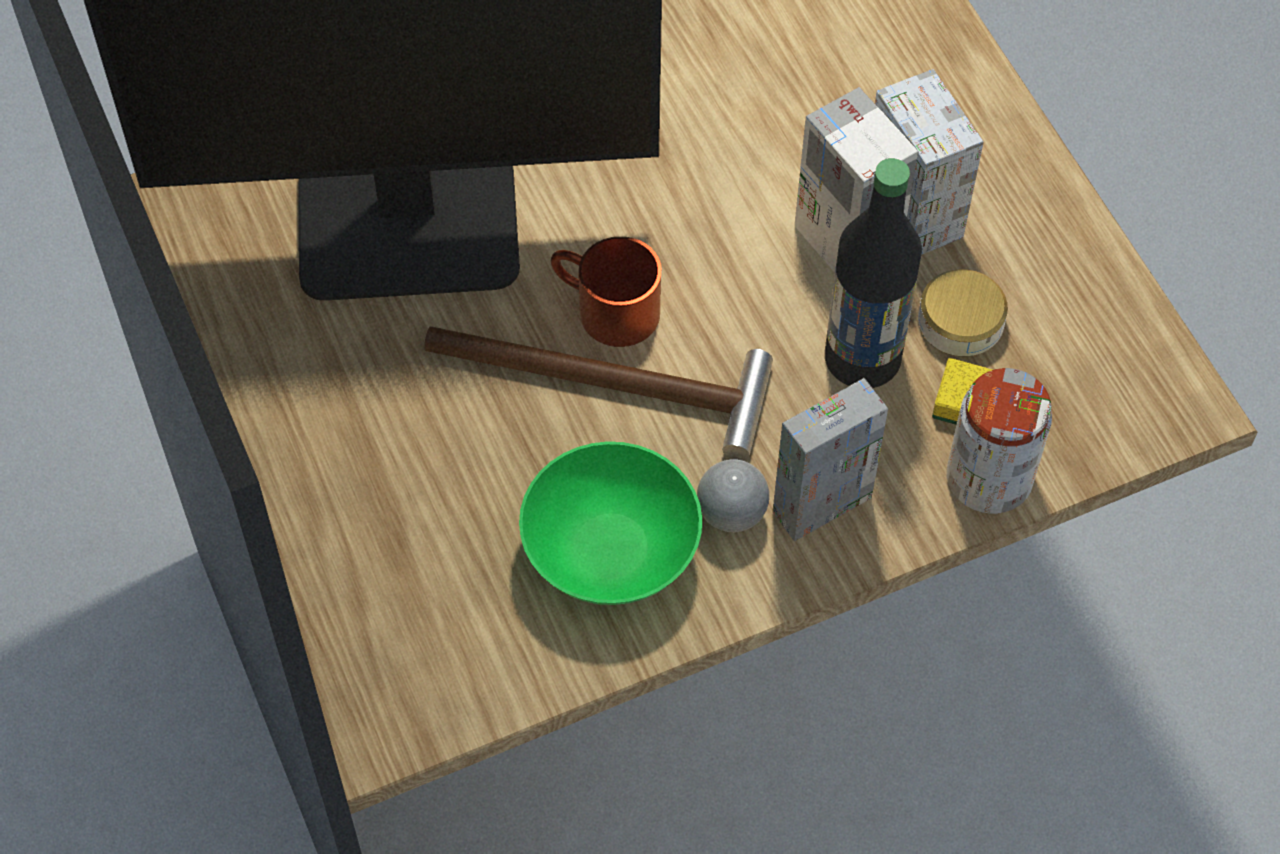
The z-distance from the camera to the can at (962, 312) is 2.31 meters.
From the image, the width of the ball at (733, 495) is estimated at 0.06 meters.
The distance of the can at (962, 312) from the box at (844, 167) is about 0.20 meters.
